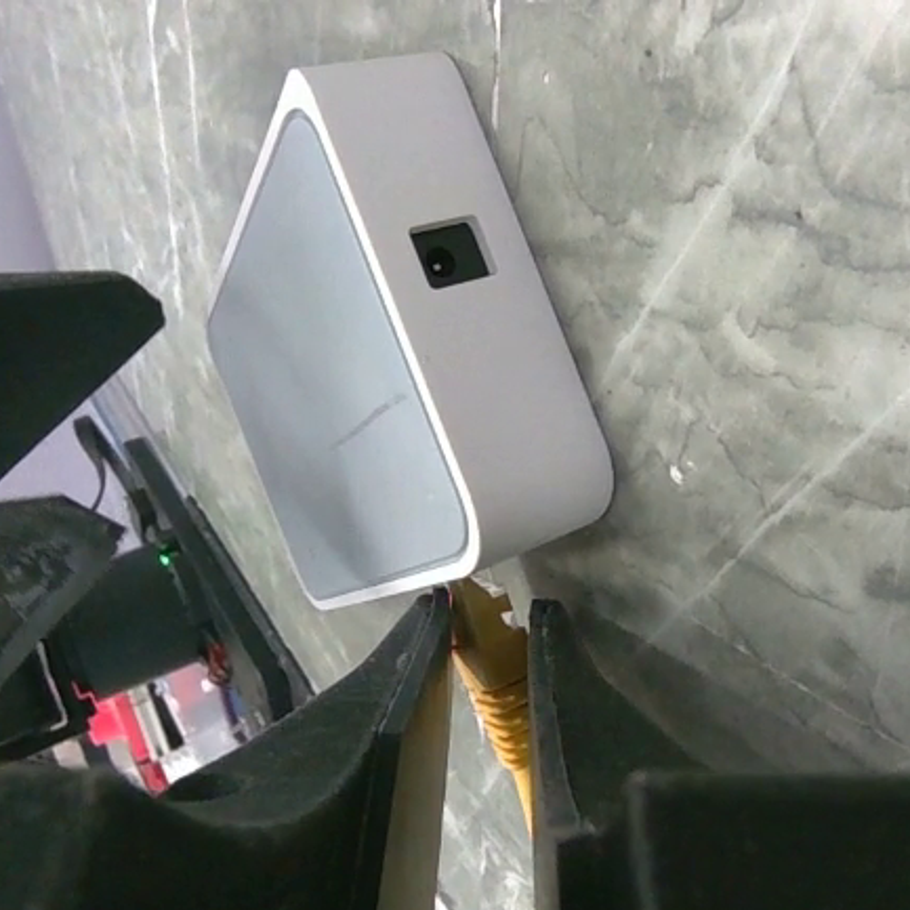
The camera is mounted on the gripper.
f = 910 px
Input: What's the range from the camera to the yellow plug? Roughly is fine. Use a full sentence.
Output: Measured from the camera, the yellow plug is 15 cm away.
